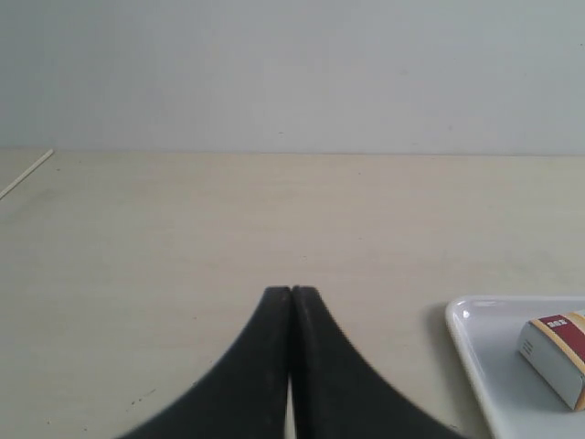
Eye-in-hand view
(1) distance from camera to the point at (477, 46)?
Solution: 62.9 centimeters
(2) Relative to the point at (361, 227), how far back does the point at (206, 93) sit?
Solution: 13.8 centimeters
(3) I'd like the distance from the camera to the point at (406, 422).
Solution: 6.2 centimeters
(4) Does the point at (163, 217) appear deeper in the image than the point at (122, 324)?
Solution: Yes
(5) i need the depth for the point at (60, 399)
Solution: 33.0 centimeters
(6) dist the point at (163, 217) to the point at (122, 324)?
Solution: 17.5 centimeters
